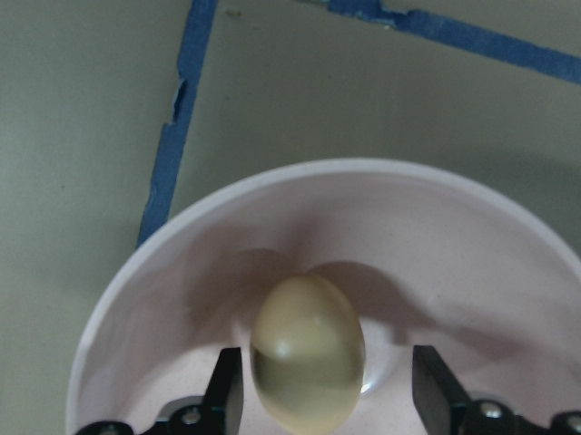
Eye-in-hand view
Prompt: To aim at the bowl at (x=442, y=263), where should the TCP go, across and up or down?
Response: 4.2 cm right and 4.2 cm up

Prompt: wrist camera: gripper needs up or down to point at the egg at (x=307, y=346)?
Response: up

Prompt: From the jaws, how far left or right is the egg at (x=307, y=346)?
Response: 0.8 cm left

